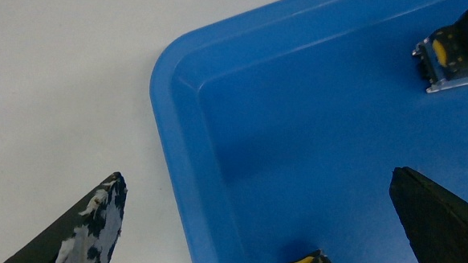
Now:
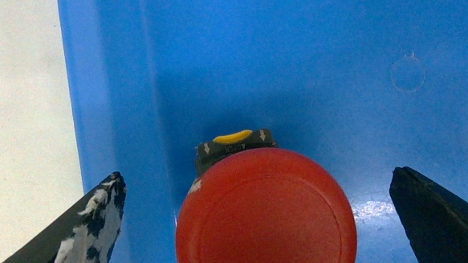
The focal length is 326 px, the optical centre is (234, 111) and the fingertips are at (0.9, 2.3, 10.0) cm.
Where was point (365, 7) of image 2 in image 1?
[374, 140]
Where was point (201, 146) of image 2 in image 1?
out of view
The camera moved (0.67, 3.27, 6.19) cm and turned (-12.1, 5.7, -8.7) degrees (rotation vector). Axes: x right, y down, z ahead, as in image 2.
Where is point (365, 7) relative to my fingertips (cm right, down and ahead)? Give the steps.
Same point in image 1: (374, 140)
Lens distortion: small
Without the rotation = (374, 140) rotated by (12.1, -5.7, 8.7) degrees = (336, 89)
Parallax in y = 89 - 7 = 82 px
Pixels from centre = 89 - 111 = -22 px
Depth = (focal length * move down - pixels from centre * move ahead) / parallax = (326 * 3.27 - (-22) * 6.19) / 82 = (1066.02 - (-136.18)) / 82 = 1202.2 / 82 = 14.7 cm
Right of the camera = (x - centre x) * depth / focal length = (365 - 234) * 14.7 / 326 = 5.9 cm
Down from the camera = (y - centre y) * depth / focal length = (7 - 111) * 14.7 / 326 = -4.7 cm
From the fingertips = (right, down, depth) - fingertips = (5.9, -4.7, 14.7) - (0.9, 2.3, 10.0) = (5.0, -7.0, 4.7) cm
If I closed now, would that point be between the fingertips? no
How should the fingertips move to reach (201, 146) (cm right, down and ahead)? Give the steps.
Same point in image 1: out of view, so can't triangulate
Depth by eye: about 12.3 cm
Right of the camera = (x - centre x) * depth / focal length = (201 - 234) * 12.3 / 326 = -1.2 cm
Down from the camera = (y - centre y) * depth / focal length = (146 - 111) * 12.3 / 326 = 1.3 cm
From the fingertips = (right, down, depth) - fingertips = (-1.2, 1.3, 12.3) - (0.9, 2.3, 10.0) = (-2.1, -1.0, 2.3) cm
If I closed now, would that point be between the fingertips? no
